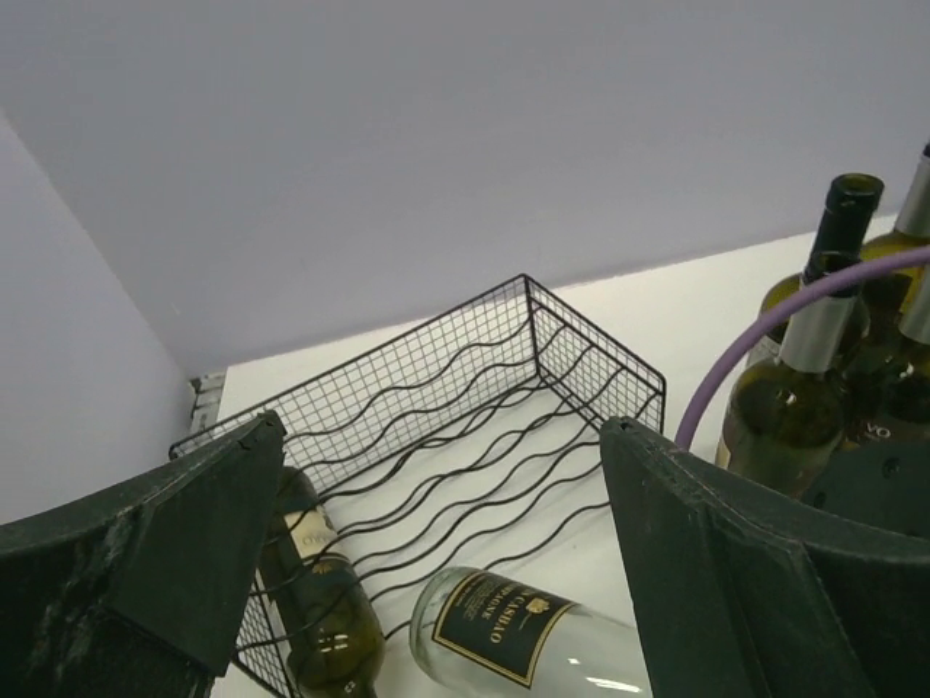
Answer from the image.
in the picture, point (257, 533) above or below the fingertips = below
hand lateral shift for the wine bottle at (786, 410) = right 20.2 cm
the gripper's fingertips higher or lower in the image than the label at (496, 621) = higher
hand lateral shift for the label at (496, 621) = right 2.3 cm
